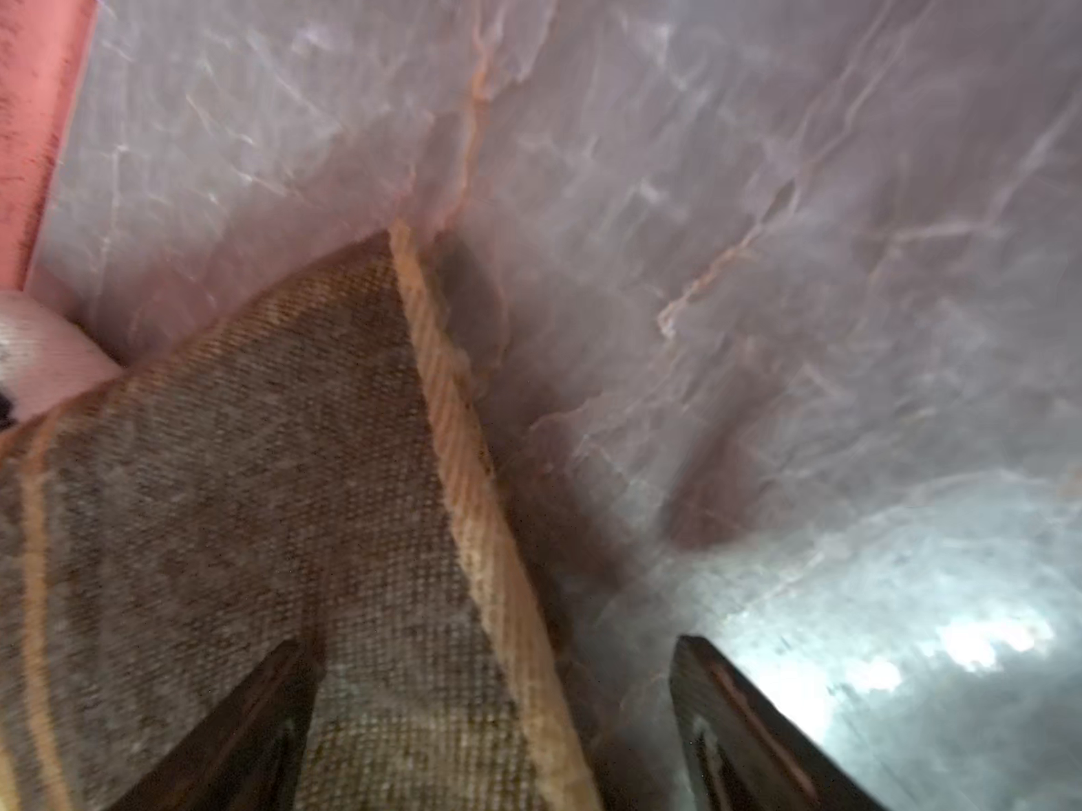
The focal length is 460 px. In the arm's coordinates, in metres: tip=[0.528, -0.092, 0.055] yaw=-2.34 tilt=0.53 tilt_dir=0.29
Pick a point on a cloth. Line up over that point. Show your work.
Cloth: at (253, 496)
Going straight down, the gripper lands at: (552, 575)
Error right in the picture ≈ -0.054 m
Error up in the picture ≈ 0.028 m
Picture right, in the arm's axes = (cos(yaw), sin(yaw)) = (cos(-2.34), sin(-2.34)) = (-0.696, -0.718)
Picture up, in the arm's axes = (-sin(yaw), cos(yaw)) = (0.718, -0.696)
Move = error right · picture right + error up · picture up = -0.054 · (-0.696, -0.718) + 0.028 · (0.718, -0.696) = (0.058, 0.019) m
Target = tip + move = (0.528, -0.092) + (0.058, 0.019) = (0.586, -0.073) m
Distance to move = √(0.058² + 0.019²) = 0.061 m
Lined up before moving (within 0.02 m)? 0.061 ≥ 0.02, so no
